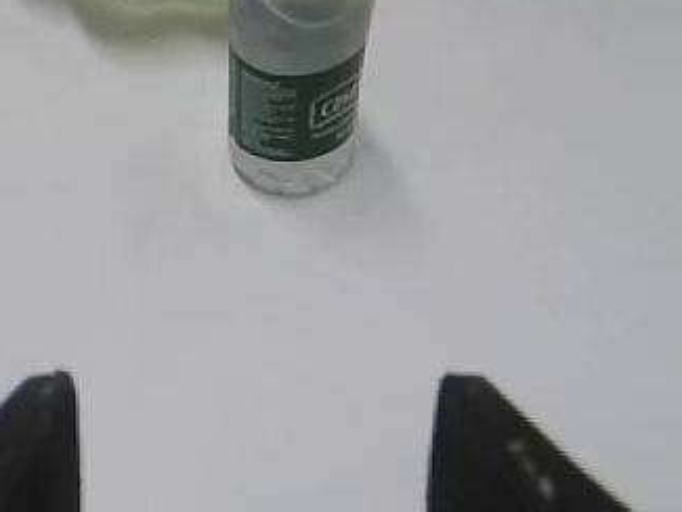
estimated depth of point 376,185: 19 in
depth of point 82,206: 18 in
farther object (point 49,340 | point 500,175): point 500,175
range to point 49,393: 4 in
point 24,399 vs point 267,250 farther: point 267,250
est. distance point 82,206 to point 376,185: 5 in
